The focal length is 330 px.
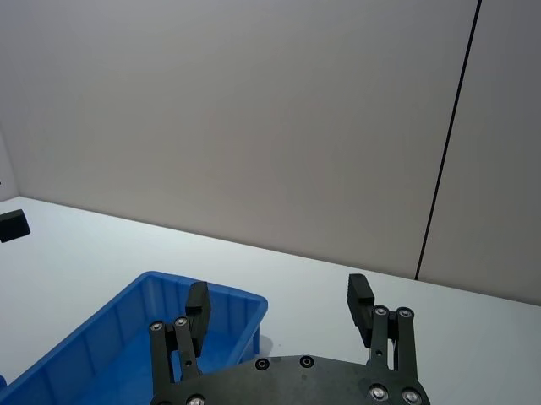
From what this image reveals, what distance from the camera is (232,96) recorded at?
22.94 inches

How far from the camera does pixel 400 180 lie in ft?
1.744

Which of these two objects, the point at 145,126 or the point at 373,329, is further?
the point at 145,126

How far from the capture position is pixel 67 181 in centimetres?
81.4

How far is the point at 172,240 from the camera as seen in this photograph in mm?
683

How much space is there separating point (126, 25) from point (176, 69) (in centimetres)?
12.1

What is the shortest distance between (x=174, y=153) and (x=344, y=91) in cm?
35.1

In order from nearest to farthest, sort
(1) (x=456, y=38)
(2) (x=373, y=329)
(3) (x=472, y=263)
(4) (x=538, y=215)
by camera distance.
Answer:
(2) (x=373, y=329), (1) (x=456, y=38), (4) (x=538, y=215), (3) (x=472, y=263)

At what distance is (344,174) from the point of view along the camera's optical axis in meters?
0.561

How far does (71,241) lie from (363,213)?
57.2cm

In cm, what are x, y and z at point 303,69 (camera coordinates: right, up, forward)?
(5.4, 21.1, 52.3)

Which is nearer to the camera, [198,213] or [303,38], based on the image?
[303,38]

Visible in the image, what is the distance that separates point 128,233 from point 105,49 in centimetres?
36.7

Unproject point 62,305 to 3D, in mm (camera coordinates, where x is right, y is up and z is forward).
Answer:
(-311, -155, 499)

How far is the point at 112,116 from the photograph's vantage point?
0.685 metres

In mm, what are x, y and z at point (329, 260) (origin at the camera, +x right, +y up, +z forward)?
(115, -109, 634)

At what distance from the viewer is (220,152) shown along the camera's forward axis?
0.632 m

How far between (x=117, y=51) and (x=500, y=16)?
61.7 centimetres

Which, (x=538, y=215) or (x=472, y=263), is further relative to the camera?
(x=472, y=263)

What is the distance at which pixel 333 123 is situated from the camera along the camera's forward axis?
0.537m

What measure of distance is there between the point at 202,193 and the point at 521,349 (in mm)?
571

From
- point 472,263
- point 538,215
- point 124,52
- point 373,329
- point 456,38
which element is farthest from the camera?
point 124,52

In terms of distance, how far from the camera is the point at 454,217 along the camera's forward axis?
1.706 ft
